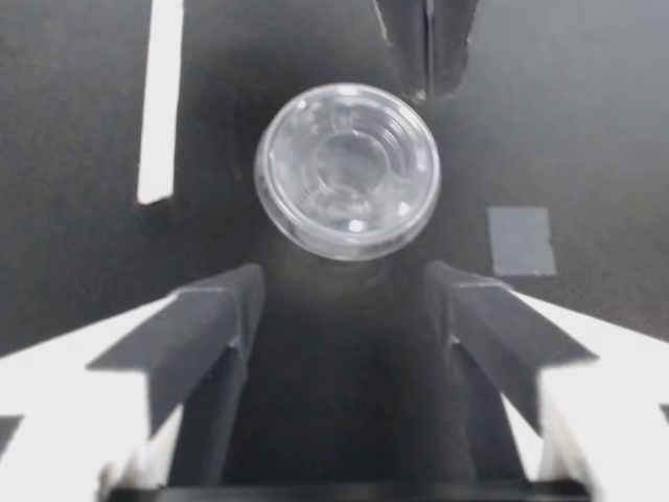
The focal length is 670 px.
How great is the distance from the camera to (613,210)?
0.202m

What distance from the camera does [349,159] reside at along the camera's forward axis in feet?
0.633

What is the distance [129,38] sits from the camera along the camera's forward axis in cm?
20.3

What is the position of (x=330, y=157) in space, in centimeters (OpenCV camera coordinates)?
(-0.7, -2.6, 19.2)

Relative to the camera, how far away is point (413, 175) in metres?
0.192

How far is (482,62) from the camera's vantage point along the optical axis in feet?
0.705

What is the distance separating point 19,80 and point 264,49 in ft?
0.237

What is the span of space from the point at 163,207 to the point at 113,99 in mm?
38

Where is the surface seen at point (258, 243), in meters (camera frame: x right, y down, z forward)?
(-0.027, -0.001, 0.185)

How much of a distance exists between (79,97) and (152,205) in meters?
0.041

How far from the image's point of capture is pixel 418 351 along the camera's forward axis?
180mm

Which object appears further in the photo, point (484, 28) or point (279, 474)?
point (484, 28)

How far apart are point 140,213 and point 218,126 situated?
1.37 inches

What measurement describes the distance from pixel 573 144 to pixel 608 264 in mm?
40

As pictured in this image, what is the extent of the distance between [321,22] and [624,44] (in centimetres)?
10.2

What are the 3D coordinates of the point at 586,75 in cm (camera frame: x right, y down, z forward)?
(7.6, -5.6, 21.8)

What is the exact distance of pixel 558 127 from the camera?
21.0cm

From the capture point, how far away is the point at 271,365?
6.86 inches

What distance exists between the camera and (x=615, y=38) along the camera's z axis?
224 millimetres

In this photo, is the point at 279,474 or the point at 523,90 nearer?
the point at 279,474
